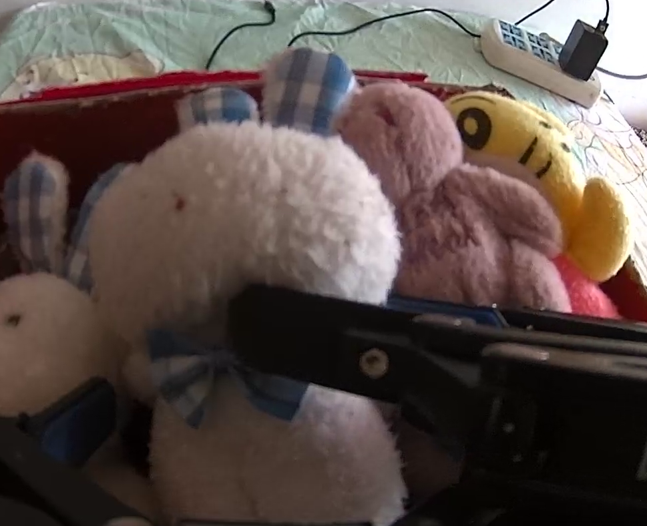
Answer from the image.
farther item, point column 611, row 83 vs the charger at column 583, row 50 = Point column 611, row 83
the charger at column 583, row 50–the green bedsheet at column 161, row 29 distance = 48.2 centimetres
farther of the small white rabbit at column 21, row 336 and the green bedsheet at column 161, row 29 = The green bedsheet
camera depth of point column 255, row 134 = 11.2 centimetres
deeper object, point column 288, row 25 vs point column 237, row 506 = Point column 288, row 25
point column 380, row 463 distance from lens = 11.2 centimetres
